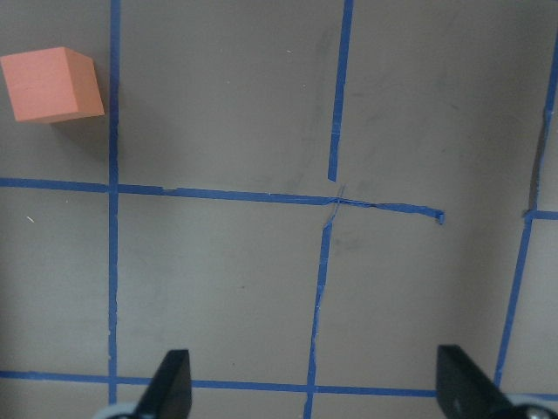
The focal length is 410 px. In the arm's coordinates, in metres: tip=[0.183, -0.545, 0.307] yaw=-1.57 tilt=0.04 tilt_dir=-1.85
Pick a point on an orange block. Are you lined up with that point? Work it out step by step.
Orange block: at (53, 87)
Where the gripper would land: (282, 229)
Error right in the image ≈ -0.213 m
Error up in the image ≈ 0.152 m
Image right, in the arm's axes = (cos(yaw), sin(yaw)) = (cos(-1.57), sin(-1.57)) = (0.001, -1.000)
Image up, in the arm's axes = (-sin(yaw), cos(yaw)) = (1.000, 0.001)
Move = error right · image right + error up · image up = -0.213 · (0.001, -1.000) + 0.152 · (1.000, 0.001) = (0.152, 0.213) m
Goal = tip + move = (0.183, -0.545) + (0.152, 0.213) = (0.335, -0.332) m
Length of the move = √(0.152² + 0.213²) = 0.262 m
Lined up (within 0.02 m)? 0.262 ≥ 0.02, so no
